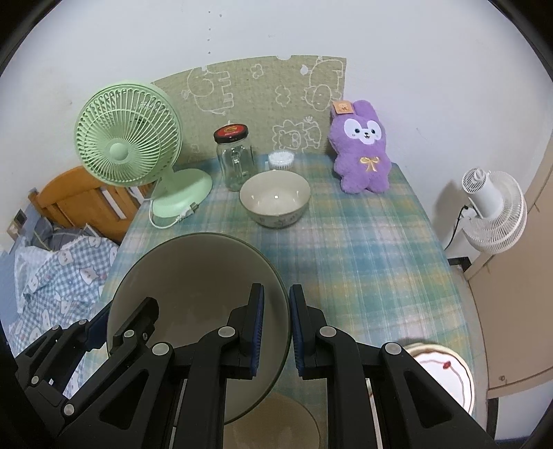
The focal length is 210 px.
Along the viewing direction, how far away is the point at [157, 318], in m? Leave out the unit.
0.135
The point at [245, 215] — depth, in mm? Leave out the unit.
428
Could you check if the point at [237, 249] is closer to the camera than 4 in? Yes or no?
no
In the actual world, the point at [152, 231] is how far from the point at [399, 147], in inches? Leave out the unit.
26.7
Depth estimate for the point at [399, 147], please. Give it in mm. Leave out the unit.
496
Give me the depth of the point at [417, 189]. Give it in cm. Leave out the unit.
60.2
